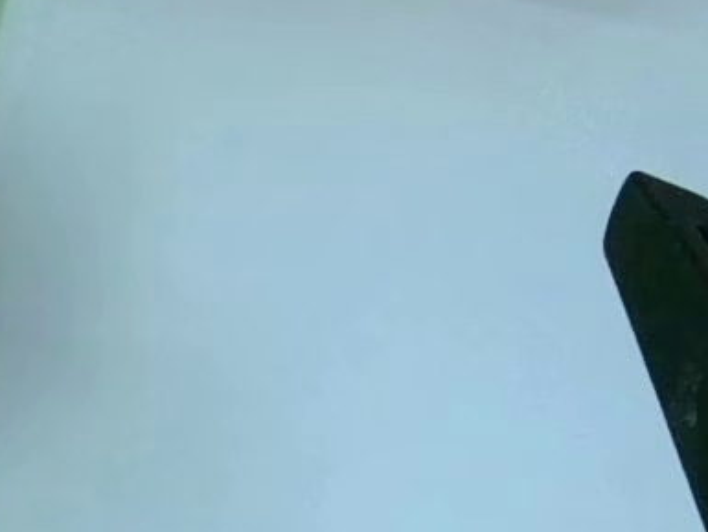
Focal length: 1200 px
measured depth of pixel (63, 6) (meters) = 0.361
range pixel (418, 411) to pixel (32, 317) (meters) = 0.116
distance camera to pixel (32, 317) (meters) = 0.334
